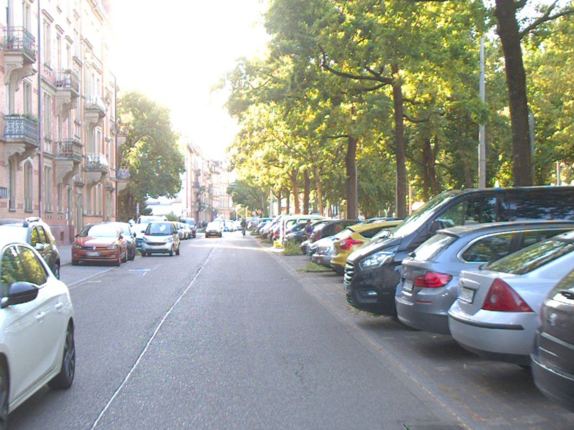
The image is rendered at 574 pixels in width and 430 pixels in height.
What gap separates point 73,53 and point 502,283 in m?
50.4

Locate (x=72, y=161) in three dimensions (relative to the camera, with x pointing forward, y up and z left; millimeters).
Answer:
(49007, 2816, 11797)

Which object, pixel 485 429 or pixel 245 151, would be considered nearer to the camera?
pixel 485 429

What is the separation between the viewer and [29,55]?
3905 centimetres

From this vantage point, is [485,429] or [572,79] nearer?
[485,429]

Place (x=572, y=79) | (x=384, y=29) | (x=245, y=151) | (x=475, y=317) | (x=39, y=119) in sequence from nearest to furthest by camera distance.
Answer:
(x=475, y=317), (x=384, y=29), (x=572, y=79), (x=39, y=119), (x=245, y=151)

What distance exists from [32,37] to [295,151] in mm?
16739

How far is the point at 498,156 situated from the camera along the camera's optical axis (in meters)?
50.3

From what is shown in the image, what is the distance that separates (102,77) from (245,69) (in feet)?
90.8

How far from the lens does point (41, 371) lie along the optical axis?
23.7ft

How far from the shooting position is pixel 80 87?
5722 cm

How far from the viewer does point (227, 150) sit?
216 feet

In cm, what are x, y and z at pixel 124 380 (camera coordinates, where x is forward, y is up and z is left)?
(886, -157, 162)

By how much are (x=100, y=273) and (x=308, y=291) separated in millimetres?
10313

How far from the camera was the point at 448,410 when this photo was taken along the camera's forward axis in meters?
7.64

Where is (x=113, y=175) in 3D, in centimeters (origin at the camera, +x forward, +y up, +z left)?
(7188, 302, 1403)

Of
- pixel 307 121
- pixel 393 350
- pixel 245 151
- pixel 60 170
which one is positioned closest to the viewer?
pixel 393 350

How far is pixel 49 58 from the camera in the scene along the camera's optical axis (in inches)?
1885

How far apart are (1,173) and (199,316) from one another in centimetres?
2520

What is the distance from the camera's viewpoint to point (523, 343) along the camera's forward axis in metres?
7.88

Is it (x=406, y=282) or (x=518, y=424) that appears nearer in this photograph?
(x=518, y=424)

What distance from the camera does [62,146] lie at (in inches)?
1928

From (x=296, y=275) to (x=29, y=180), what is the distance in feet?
71.4
